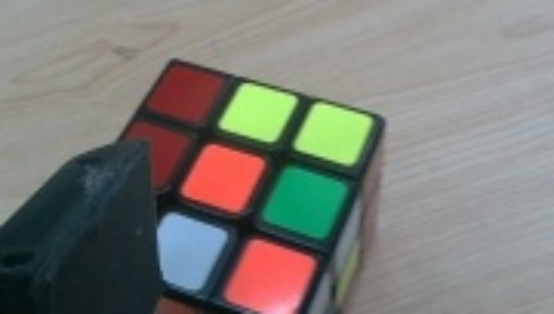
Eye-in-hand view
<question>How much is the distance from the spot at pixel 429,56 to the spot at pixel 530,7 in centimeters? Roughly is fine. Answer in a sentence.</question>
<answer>The straight-line distance between the spot at pixel 429,56 and the spot at pixel 530,7 is 5 centimetres.</answer>
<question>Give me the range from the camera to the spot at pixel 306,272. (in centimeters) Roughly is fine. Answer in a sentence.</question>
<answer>In camera coordinates, the spot at pixel 306,272 has a depth of 13 centimetres.</answer>
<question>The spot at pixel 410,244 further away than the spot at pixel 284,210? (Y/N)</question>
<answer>Y</answer>
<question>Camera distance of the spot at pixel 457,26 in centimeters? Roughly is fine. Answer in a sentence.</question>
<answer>The estimated depth of the spot at pixel 457,26 from the camera is 24 centimetres.</answer>
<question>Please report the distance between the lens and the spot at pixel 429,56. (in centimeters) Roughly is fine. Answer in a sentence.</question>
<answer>The spot at pixel 429,56 appears at a camera distance of 23 centimetres.</answer>
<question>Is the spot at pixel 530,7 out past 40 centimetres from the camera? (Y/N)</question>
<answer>N</answer>
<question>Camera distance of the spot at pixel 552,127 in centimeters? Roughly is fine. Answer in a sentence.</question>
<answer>The picture puts the spot at pixel 552,127 at a depth of 21 centimetres.</answer>
